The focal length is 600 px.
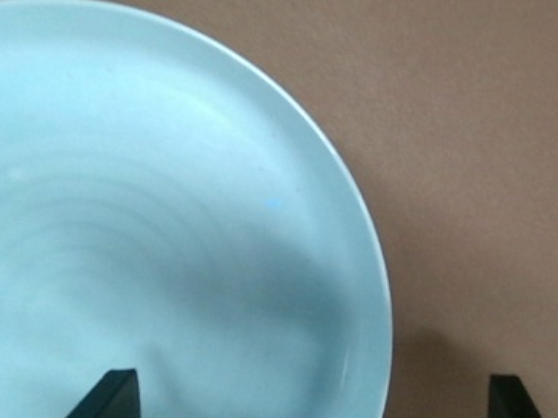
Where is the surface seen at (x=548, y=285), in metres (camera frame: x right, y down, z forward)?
(0.085, 0.024, 0.180)

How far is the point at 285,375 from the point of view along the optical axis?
187 millimetres

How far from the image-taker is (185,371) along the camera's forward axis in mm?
188

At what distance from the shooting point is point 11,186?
0.19m

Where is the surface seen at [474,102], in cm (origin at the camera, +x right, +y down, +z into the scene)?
(6.1, -3.3, 17.8)

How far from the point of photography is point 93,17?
0.573ft

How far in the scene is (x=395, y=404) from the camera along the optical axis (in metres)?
0.19

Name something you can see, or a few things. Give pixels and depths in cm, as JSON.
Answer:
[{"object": "plate", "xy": [96, 217], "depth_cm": 18.7}]

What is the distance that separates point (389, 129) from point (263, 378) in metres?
0.09

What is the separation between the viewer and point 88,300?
7.41 inches

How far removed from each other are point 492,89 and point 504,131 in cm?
1.4

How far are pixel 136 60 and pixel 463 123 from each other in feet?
0.33

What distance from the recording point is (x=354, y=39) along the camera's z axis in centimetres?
17.9

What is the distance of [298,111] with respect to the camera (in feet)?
0.56

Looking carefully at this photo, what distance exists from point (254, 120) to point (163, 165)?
0.100 ft
